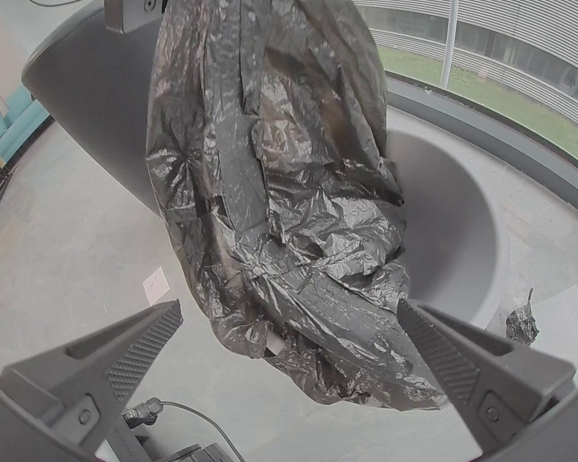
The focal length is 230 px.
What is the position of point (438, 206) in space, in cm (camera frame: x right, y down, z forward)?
(28.9, -3.9, 40.0)

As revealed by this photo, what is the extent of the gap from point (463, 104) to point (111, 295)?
0.988 metres

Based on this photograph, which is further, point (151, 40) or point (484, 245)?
point (484, 245)

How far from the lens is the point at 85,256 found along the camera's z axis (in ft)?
1.858

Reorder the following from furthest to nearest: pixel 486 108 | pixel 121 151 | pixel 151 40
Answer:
pixel 486 108
pixel 121 151
pixel 151 40

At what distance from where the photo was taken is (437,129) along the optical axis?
47.2 cm

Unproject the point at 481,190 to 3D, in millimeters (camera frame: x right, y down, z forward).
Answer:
(392, -67, 384)

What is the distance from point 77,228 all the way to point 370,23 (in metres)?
1.150

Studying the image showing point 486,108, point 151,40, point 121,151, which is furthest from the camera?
point 486,108

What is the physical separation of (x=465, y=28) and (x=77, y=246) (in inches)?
48.20

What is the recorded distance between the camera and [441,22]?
0.323 meters

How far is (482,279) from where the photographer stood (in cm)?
31.9

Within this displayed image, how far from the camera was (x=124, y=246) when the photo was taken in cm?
54.7

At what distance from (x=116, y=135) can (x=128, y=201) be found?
17.58 inches

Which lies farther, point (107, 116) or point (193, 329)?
point (193, 329)

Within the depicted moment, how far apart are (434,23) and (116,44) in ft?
2.052

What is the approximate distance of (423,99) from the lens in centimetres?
46.9

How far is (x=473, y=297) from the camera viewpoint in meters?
0.311

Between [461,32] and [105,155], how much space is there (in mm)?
742

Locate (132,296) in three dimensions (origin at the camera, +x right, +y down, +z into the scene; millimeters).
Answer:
(-356, 164, 471)

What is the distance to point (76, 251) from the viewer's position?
585mm

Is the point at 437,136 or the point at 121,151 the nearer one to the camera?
the point at 121,151

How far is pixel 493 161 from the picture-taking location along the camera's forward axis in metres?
0.394
